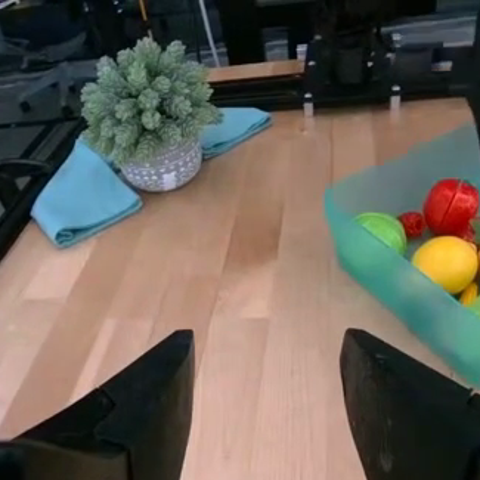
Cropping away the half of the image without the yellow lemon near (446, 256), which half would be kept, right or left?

right

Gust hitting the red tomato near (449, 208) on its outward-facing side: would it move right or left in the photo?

left

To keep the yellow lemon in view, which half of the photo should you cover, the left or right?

left

